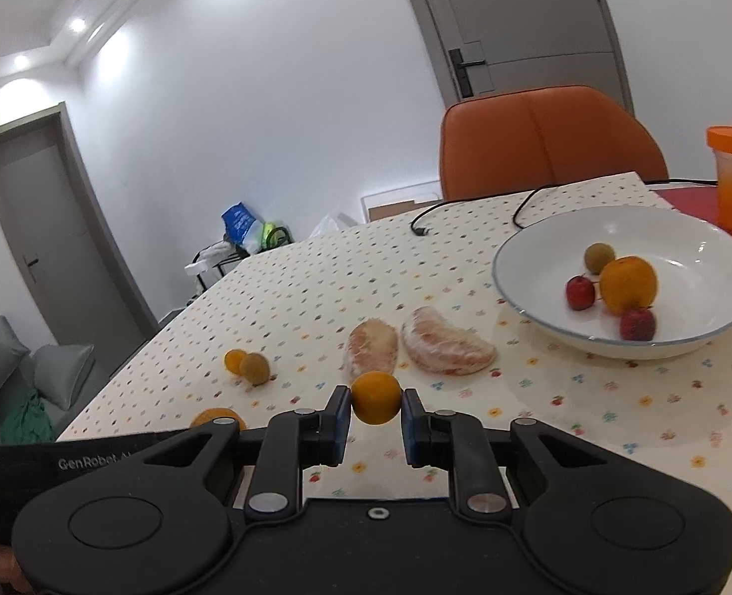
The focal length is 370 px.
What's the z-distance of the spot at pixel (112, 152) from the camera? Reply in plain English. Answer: It's roughly 214.6 cm from the lens.
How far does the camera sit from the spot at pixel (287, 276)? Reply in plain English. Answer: Looks like 52.1 cm.
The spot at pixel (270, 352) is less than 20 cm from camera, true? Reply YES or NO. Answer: NO
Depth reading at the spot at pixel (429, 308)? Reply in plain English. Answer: Estimated at 29.9 cm.
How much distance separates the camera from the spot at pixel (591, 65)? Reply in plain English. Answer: Looks like 120.5 cm.
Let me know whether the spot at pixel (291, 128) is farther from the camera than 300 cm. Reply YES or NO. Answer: NO
